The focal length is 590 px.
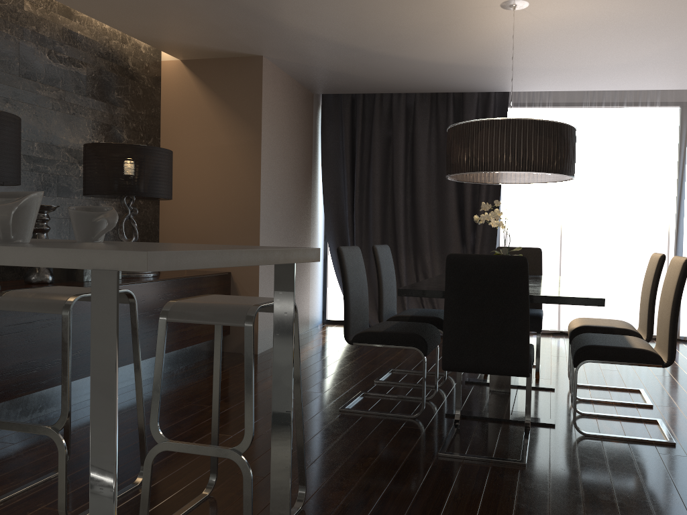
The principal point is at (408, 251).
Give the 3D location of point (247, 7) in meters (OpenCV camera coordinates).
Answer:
(-1.05, -1.60, 3.86)

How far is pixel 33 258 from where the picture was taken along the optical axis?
123cm

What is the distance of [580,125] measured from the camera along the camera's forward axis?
628cm

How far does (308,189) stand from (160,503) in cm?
422

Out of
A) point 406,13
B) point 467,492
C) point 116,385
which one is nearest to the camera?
point 116,385

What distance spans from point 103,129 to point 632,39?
13.1 ft

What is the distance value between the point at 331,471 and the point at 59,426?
108 centimetres

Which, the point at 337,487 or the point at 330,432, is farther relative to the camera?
the point at 330,432

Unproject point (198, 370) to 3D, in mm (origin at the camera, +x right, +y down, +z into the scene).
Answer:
(-1549, 879, 4361)

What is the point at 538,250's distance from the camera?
479 cm

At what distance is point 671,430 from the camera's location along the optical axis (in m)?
3.25

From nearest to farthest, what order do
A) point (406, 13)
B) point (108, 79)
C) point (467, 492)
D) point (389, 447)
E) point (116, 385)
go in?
1. point (116, 385)
2. point (467, 492)
3. point (389, 447)
4. point (406, 13)
5. point (108, 79)

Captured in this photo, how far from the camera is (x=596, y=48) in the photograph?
4.51 metres

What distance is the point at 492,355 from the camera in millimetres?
2722

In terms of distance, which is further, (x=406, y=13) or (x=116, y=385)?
(x=406, y=13)

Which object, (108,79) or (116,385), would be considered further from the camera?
(108,79)

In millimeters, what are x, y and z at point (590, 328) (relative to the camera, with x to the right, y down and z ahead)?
(1161, 490, 3775)

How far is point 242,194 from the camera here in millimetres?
4980

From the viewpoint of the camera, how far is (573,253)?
20.6ft

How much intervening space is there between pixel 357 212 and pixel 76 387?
3458 millimetres

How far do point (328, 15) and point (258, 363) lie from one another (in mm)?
2643

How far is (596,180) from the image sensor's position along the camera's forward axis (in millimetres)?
6294

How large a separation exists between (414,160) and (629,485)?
4368 millimetres
